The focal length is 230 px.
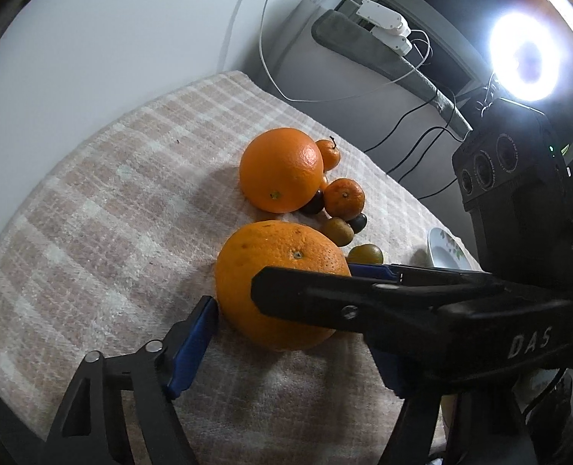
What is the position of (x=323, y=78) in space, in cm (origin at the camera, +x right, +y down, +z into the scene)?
(7.7, -32.5, 41.2)

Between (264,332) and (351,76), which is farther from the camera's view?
(351,76)

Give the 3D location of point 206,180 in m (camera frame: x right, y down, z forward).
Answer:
(-0.062, -0.040, 0.170)

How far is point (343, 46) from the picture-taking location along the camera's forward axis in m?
0.349

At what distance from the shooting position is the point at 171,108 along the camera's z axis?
19.6cm

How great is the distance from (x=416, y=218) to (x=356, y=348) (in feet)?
0.902

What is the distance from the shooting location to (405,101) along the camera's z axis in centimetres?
38.9

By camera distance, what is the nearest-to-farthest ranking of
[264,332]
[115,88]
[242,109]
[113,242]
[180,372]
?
1. [180,372]
2. [264,332]
3. [113,242]
4. [115,88]
5. [242,109]

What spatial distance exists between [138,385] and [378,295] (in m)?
0.076

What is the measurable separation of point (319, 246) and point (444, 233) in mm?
297

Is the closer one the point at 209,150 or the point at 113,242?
the point at 113,242

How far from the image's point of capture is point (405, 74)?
13.68 inches

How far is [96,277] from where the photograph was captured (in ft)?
0.306

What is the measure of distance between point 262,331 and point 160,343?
0.040 metres

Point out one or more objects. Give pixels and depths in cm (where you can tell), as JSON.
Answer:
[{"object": "speckled orange", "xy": [278, 258], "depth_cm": 9.0}, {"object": "checked cloth", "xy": [122, 213], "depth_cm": 12.0}, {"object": "white flowered plate", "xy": [442, 251], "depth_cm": 29.4}, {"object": "bright ring light", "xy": [526, 57]}]

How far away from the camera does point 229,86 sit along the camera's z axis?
0.897 feet

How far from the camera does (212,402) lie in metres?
0.092

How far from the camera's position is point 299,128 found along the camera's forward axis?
30.0 centimetres
